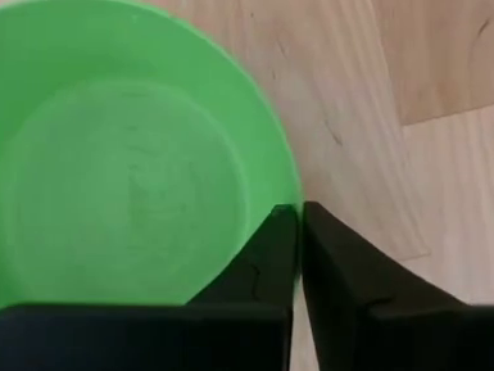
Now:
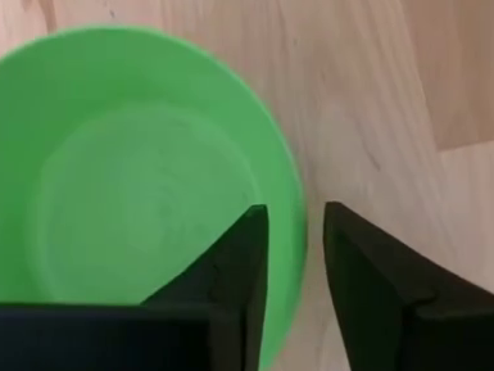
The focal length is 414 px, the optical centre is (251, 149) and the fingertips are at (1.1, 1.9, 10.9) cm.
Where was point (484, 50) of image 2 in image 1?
[447, 19]
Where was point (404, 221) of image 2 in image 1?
[367, 199]
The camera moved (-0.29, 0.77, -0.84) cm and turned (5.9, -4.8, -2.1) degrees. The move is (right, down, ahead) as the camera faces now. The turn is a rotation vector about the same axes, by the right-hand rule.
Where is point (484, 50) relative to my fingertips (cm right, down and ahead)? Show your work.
Match in image 1: (447, 19)
Lens distortion: small
With the camera's turn undone = (447, 19) rotated by (-5.9, 4.8, 2.1) degrees = (489, 68)
Parallax in y = 68 - 50 = 18 px
Pixels from centre = 68 - 149 = -81 px
Depth = (focal length * move down - pixels from centre * move ahead) / parallax = (414 * 0.77 - (-81) * (-0.84)) / 18 = (318.78 - 68.04) / 18 = 250.74 / 18 = 13.9 cm
Right of the camera = (x - centre x) * depth / focal length = (484 - 251) * 13.9 / 414 = 7.8 cm
Down from the camera = (y - centre y) * depth / focal length = (50 - 149) * 13.9 / 414 = -3.3 cm
Offset = (right, down, depth) - fingertips = (7.8, -3.3, 13.9) - (1.1, 1.9, 10.9) = (6.7, -5.2, 3.0) cm
Between the fingers? no
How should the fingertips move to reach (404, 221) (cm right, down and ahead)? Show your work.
Match in image 1: (367, 199)
Lens distortion: small
With the camera's turn undone = (367, 199) rotated by (-5.9, 4.8, 2.1) degrees = (405, 250)
Parallax in y = 250 - 221 = 29 px
Pixels from centre = 250 - 149 = 101 px
Depth = (focal length * move down - pixels from centre * move ahead) / parallax = (414 * 0.77 - 101 * (-0.84)) / 29 = (318.78 - (-84.84)) / 29 = 403.62 / 29 = 13.9 cm
Right of the camera = (x - centre x) * depth / focal length = (404 - 251) * 13.9 / 414 = 5.1 cm
Down from the camera = (y - centre y) * depth / focal length = (221 - 149) * 13.9 / 414 = 2.4 cm
Offset = (right, down, depth) - fingertips = (5.1, 2.4, 13.9) - (1.1, 1.9, 10.9) = (4.0, 0.5, 3.0) cm
Between the fingers? no
